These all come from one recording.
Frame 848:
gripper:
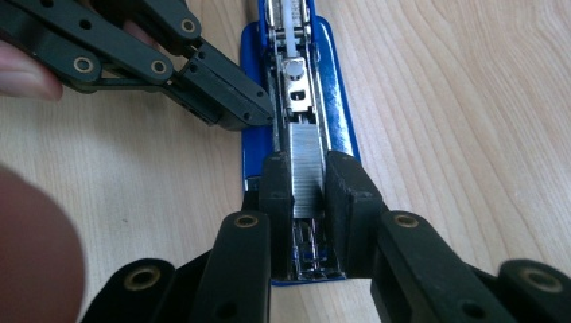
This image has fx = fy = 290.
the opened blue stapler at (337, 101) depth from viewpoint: 14.2 cm
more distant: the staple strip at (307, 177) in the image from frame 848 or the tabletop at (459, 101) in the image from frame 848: The tabletop
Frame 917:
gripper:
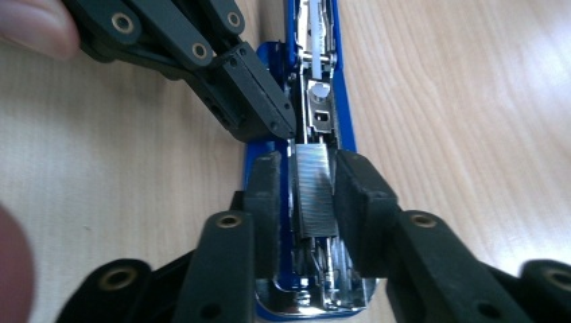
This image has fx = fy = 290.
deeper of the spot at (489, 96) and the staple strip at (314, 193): The spot at (489, 96)
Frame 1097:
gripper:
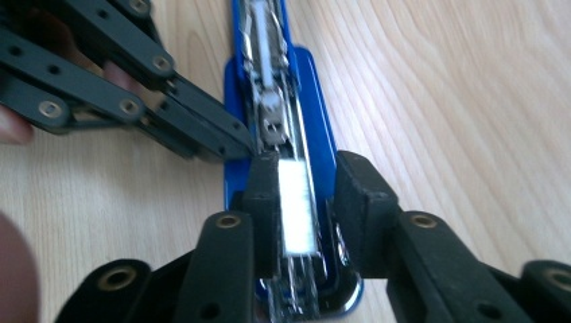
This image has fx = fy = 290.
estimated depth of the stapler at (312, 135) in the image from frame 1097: 13.8 cm
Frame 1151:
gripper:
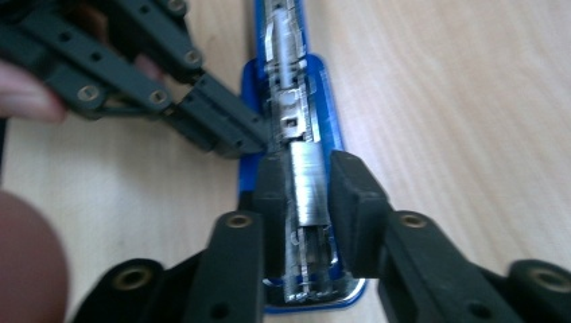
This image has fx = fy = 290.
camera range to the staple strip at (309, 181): 9.9 cm
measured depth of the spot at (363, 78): 17.3 cm
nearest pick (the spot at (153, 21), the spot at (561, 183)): The spot at (153, 21)
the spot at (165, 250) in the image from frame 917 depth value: 11.8 cm
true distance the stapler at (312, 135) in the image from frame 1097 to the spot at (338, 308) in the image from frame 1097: 7.4 cm
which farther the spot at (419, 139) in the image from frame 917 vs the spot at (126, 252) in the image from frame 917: The spot at (419, 139) in the image from frame 917
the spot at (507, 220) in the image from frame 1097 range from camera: 13.4 cm
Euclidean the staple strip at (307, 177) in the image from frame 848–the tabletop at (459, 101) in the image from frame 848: 11.2 cm
